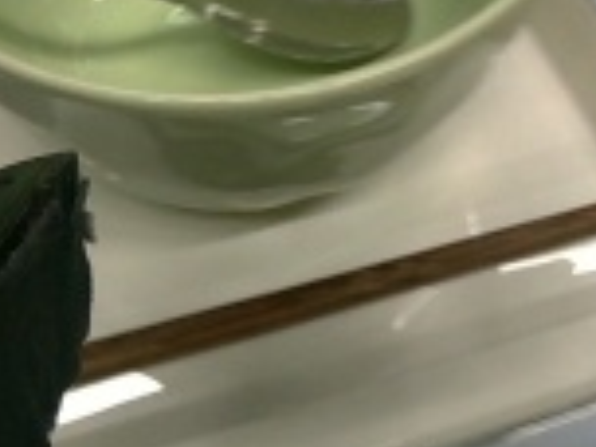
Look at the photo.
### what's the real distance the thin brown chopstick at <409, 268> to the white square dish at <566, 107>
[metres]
About 0.066 metres

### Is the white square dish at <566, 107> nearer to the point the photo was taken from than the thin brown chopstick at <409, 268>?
No

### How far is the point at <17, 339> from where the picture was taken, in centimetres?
About 7.7 centimetres

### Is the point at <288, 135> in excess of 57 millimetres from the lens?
Yes

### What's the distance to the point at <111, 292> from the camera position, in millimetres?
About 168 millimetres

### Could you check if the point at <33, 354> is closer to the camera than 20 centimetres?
Yes

